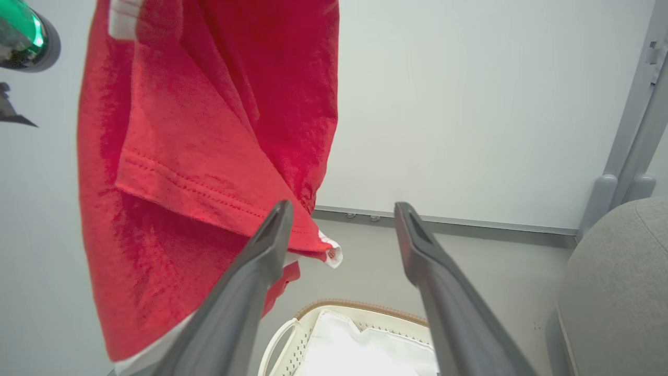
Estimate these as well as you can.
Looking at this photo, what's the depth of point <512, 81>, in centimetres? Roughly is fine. 52 centimetres
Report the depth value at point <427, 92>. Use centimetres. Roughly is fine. 60 centimetres
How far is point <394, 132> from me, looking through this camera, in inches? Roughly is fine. 26 inches
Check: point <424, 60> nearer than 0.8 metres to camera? yep
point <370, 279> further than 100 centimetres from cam nope
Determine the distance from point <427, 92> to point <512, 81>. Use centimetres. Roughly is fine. 17 centimetres
